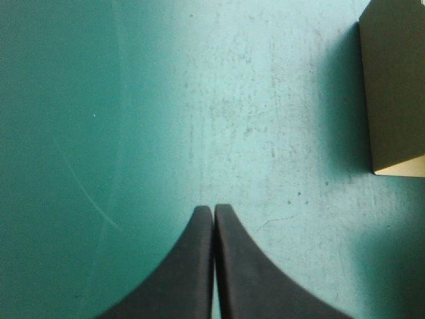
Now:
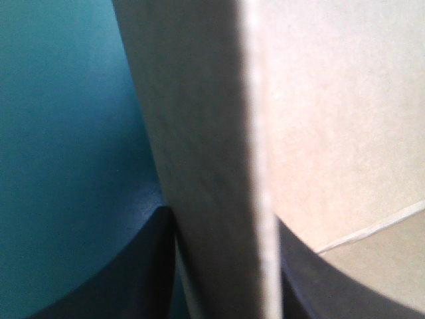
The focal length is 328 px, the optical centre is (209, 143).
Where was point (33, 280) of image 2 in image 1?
out of view
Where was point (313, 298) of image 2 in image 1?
on the gripper
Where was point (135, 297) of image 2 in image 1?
on the gripper
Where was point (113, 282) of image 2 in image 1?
on the gripper
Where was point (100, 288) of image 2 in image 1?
on the gripper
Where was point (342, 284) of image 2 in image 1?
on the gripper
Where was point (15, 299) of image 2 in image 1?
out of view
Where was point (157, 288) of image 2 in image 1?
on the gripper
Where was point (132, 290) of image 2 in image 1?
on the gripper
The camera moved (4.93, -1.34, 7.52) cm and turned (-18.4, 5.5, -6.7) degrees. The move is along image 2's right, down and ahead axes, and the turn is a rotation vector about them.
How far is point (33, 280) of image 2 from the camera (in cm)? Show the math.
Match in image 1: out of view, so can't triangulate
Estimated depth ~ 23.0 cm
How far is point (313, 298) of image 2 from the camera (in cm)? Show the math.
Match in image 1: it moves with the camera, so can't triangulate
Estimated depth ~ 6.3 cm
